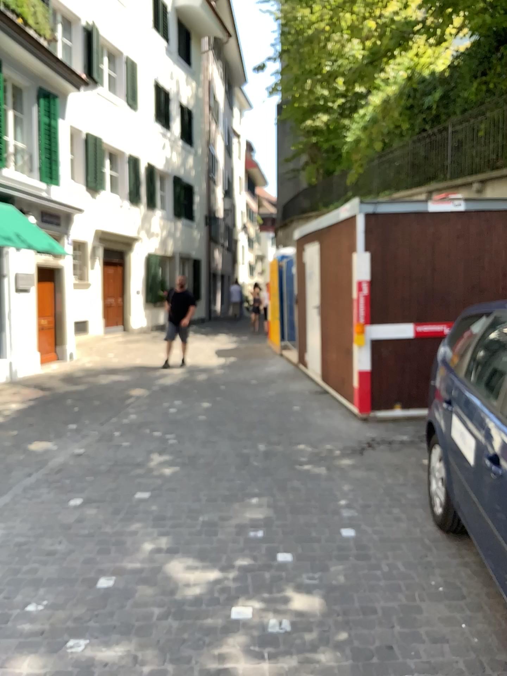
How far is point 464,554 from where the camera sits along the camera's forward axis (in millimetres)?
3242

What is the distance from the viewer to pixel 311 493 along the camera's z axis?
14.0 feet

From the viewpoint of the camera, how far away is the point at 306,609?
277 cm

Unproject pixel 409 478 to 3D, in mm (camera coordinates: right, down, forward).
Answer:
(1207, 1107, 4465)

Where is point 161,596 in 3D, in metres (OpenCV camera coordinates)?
(-0.48, 1.34, 2.93)

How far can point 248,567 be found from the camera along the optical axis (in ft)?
10.5

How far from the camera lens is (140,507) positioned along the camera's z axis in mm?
4086

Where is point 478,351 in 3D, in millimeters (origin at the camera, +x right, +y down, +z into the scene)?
(1230, 84, 3152)

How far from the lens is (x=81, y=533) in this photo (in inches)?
146

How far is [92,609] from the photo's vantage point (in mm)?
2842

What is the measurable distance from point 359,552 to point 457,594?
62 cm

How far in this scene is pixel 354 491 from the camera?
427 centimetres

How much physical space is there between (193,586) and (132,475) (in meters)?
1.85

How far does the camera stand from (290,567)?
125 inches
